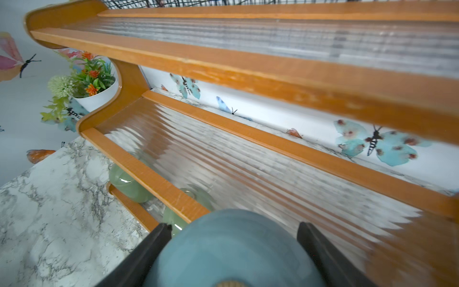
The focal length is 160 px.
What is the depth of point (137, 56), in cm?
10.0
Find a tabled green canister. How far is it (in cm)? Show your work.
Location: (123, 181)
Opposite edges: (110, 170), (145, 201)
Size in pixels = √((145 - 110)² + (201 - 170)²) = 47 px
Real size ≈ 8.5 cm
Distance from the camera = focal length × real size / size in pixels = 160 × 8.5 / 47 = 28.9 cm
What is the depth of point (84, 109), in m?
0.594
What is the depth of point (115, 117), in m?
0.309
